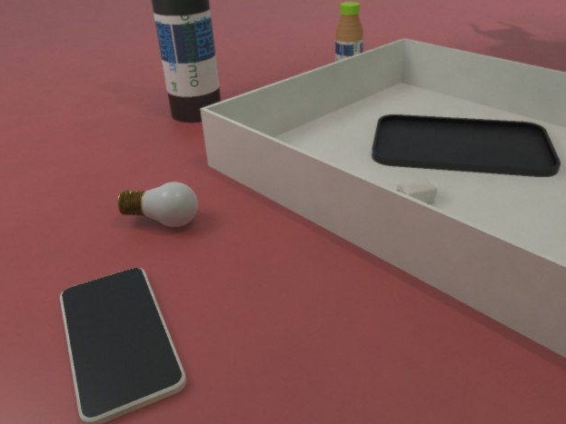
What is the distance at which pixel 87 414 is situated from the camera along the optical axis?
0.346 meters

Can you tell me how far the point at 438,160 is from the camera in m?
0.619

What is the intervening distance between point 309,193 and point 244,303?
0.138 meters

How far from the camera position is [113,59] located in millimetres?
1041

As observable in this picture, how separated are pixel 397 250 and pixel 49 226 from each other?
0.356m

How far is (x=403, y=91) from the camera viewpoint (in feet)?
2.709

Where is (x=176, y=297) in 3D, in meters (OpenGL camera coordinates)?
(-0.090, -0.073, -0.448)

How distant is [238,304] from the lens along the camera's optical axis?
0.436 metres

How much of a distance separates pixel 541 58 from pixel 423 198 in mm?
601

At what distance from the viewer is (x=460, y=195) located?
55.5 cm

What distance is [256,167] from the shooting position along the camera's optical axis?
0.568m

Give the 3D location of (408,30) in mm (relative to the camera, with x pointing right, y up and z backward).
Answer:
(284, 411, -1151)

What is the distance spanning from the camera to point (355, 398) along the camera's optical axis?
1.158 ft
